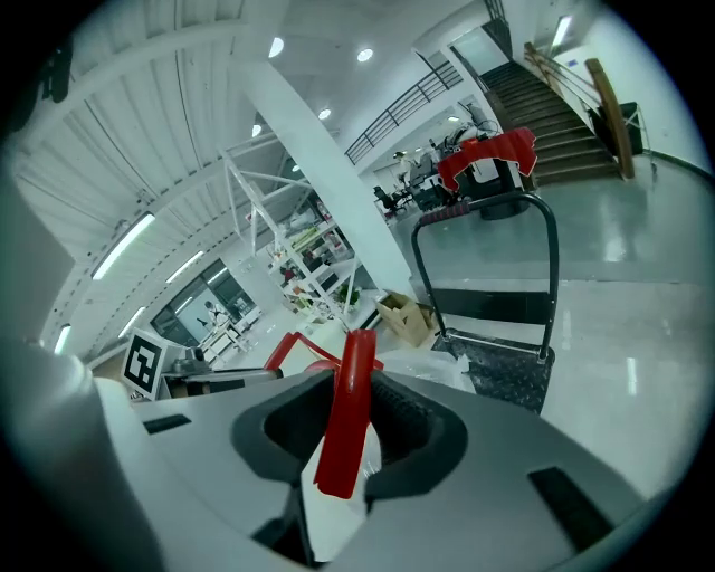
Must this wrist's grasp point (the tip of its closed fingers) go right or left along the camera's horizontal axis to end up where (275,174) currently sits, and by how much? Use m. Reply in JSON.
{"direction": "left", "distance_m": 0.832}

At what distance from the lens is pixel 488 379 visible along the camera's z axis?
56.4cm

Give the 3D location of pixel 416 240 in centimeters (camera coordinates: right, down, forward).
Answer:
(24.9, -19.6, 65.7)

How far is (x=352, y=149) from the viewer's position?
253.18 inches

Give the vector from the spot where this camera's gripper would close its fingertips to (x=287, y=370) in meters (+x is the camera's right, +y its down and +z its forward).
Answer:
(-0.823, 0.953, 1.774)

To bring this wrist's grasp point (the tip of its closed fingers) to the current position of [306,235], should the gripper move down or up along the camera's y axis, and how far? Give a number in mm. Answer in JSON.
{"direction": "up", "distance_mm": 436}

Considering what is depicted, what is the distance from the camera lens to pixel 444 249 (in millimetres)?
1620

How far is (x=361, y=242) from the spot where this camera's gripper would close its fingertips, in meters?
1.21

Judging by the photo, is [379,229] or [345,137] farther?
[345,137]

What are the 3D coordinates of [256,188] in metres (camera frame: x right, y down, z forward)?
(-0.706, -0.717, 1.004)

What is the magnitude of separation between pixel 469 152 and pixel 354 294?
163.3cm

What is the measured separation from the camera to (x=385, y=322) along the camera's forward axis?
5.159 ft

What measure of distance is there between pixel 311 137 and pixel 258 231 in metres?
1.02

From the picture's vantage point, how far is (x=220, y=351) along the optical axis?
14.045 ft

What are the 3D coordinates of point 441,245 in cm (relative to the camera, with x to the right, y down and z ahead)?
(95.7, -48.0, 172.3)

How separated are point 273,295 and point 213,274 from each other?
6.978 ft

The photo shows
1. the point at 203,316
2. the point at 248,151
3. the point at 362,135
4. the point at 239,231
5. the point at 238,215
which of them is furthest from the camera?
the point at 362,135

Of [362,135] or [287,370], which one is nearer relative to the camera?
[287,370]

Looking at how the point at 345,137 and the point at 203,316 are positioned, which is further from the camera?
the point at 345,137

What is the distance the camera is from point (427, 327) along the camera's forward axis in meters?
1.17

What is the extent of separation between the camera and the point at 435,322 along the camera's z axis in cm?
116.5

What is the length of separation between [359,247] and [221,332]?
11.681 ft

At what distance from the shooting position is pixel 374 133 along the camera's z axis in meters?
5.32

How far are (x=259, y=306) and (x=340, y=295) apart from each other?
15.220 ft

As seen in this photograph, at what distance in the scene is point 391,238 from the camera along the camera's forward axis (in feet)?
4.24

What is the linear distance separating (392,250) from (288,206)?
1115 millimetres

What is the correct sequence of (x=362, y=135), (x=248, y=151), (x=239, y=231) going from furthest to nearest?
1. (x=362, y=135)
2. (x=239, y=231)
3. (x=248, y=151)
